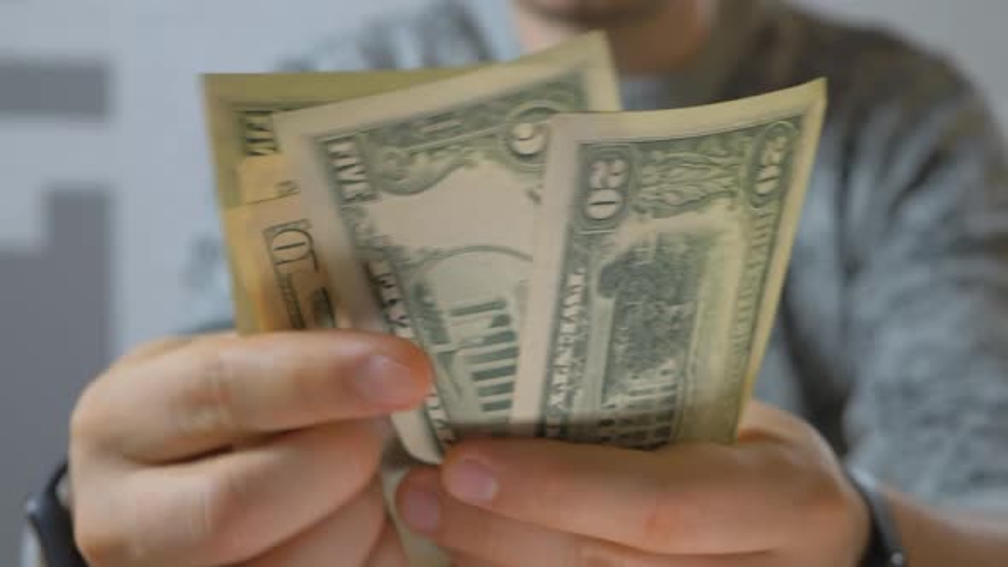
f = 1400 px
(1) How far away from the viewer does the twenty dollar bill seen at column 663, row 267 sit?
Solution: 12.4 inches
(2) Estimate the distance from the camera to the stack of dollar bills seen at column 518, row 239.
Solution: 12.1 inches
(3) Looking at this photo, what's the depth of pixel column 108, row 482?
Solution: 12.7 inches
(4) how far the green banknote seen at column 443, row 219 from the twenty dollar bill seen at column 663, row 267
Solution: 2.1 inches
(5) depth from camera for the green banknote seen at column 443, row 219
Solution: 11.9 inches
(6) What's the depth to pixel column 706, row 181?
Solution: 12.3 inches
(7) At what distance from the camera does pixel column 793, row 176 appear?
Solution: 12.5 inches
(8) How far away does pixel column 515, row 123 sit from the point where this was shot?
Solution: 11.7 inches
